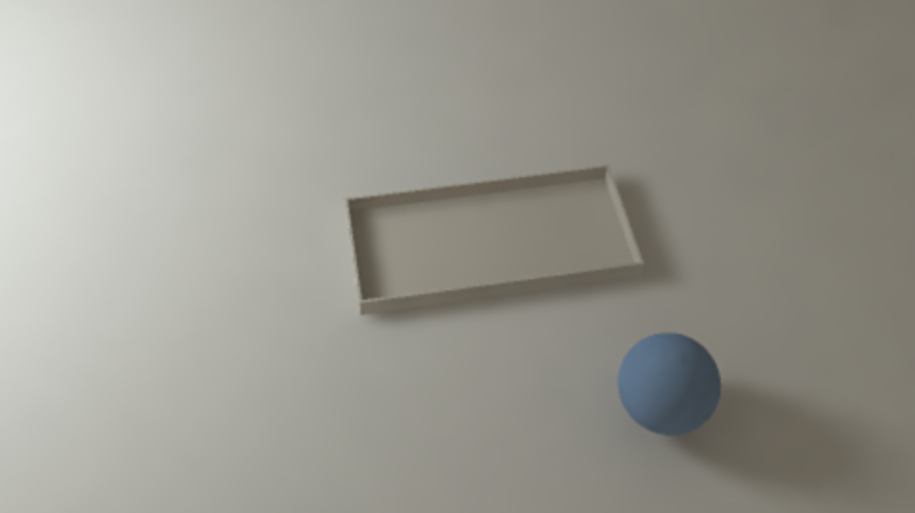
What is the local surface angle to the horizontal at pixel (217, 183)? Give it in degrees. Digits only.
0

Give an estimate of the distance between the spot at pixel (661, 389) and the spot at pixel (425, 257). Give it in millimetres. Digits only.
208

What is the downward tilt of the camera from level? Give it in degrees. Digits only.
54

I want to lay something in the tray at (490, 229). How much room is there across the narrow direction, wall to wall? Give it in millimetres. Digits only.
91

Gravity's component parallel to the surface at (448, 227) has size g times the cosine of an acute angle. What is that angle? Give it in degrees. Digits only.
90

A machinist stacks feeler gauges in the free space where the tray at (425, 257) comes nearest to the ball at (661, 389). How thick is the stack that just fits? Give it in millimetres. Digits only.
73

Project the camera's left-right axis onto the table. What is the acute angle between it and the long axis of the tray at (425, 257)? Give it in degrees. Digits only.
10

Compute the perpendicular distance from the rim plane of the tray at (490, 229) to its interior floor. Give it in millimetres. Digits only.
14

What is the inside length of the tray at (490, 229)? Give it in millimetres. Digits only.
200

